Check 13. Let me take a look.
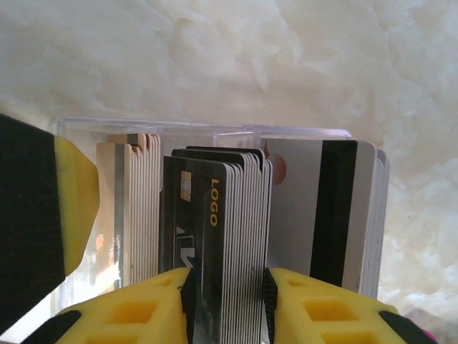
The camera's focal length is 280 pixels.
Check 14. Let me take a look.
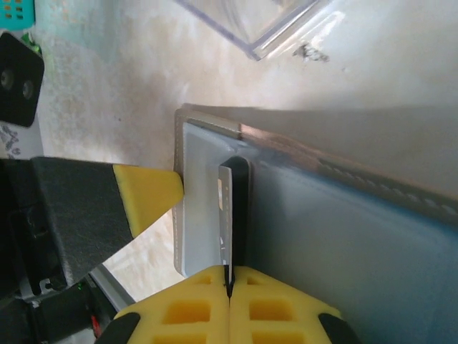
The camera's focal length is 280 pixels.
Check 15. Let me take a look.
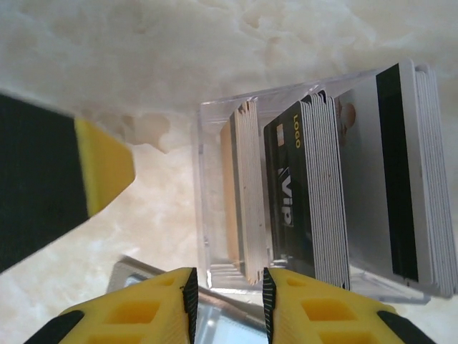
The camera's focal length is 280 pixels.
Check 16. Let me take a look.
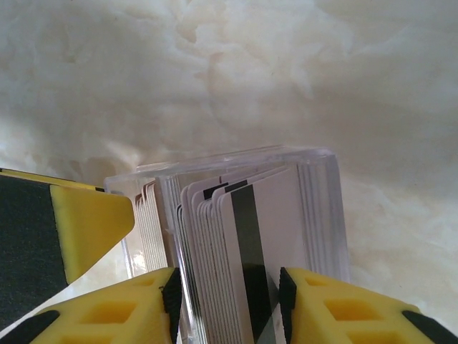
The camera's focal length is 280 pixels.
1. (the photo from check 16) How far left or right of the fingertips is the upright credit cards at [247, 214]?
Right by 0.006 metres
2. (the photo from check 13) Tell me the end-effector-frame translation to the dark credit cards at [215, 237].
Left by 0.005 metres, up by 0.017 metres, forward by 0.002 metres
